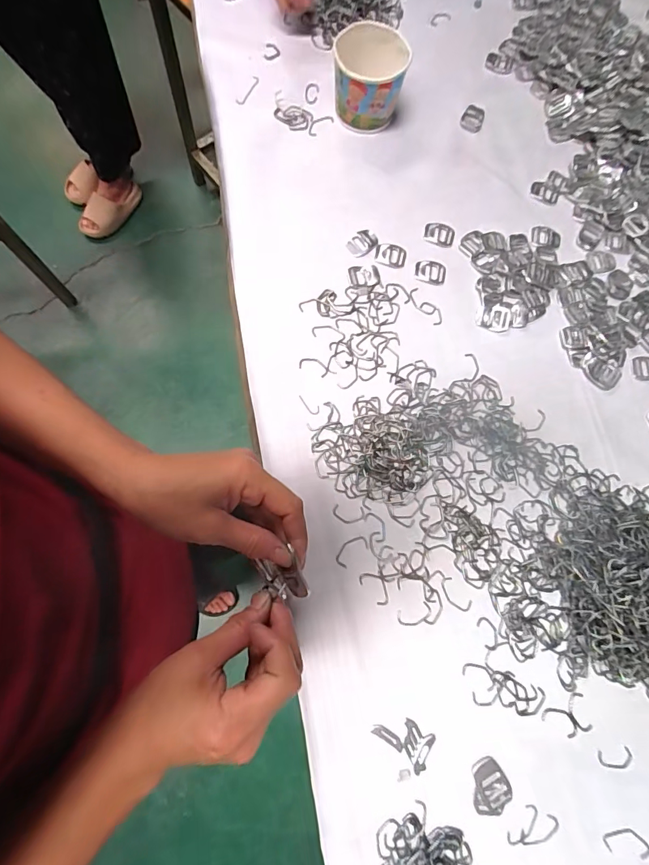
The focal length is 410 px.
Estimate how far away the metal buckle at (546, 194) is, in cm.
55.7
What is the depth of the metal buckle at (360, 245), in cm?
51.9
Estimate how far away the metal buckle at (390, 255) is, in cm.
51.9
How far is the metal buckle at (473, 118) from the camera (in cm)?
57.8
